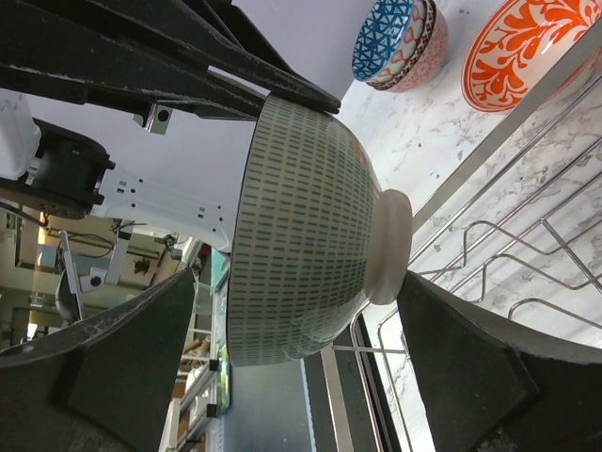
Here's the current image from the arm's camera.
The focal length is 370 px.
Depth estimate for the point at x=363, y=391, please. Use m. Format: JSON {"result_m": 0.426}
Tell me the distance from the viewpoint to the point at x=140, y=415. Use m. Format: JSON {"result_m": 0.097}
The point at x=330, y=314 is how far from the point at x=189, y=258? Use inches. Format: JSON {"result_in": 57.4}
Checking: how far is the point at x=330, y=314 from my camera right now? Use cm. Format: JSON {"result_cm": 12.0}
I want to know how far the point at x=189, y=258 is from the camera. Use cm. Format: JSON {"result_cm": 150.1}
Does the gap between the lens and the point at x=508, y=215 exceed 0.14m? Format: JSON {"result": true}
